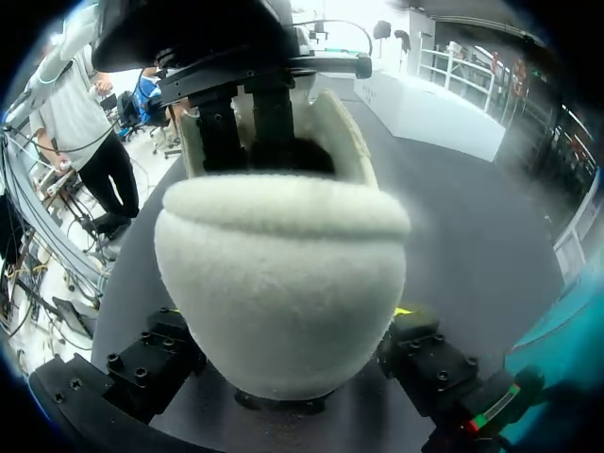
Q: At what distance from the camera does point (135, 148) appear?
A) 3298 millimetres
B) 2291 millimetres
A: B)
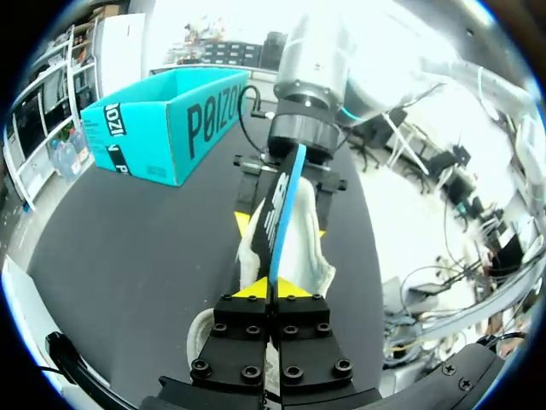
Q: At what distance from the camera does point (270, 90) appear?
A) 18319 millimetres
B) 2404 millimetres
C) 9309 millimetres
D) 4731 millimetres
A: B)
